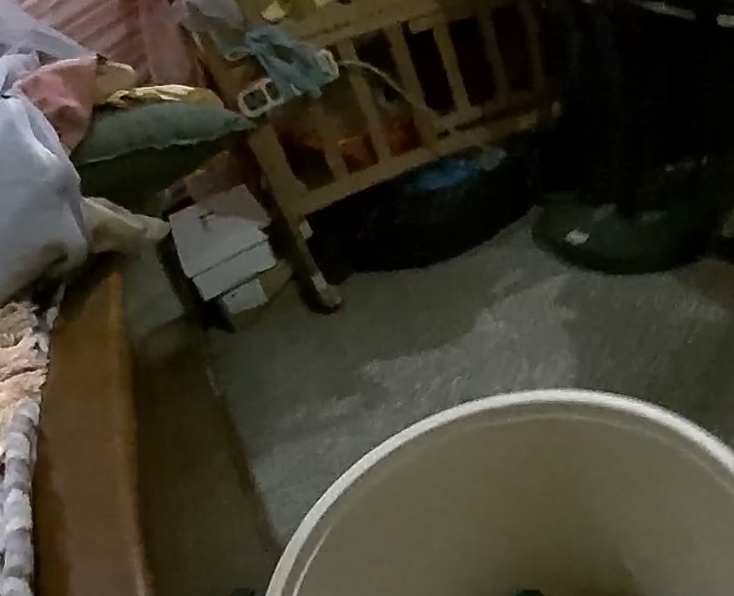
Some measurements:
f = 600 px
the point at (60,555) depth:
23 cm
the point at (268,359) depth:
111 cm
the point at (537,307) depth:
100 cm
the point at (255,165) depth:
108 cm
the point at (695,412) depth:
71 cm
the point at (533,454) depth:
34 cm
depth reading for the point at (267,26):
92 cm
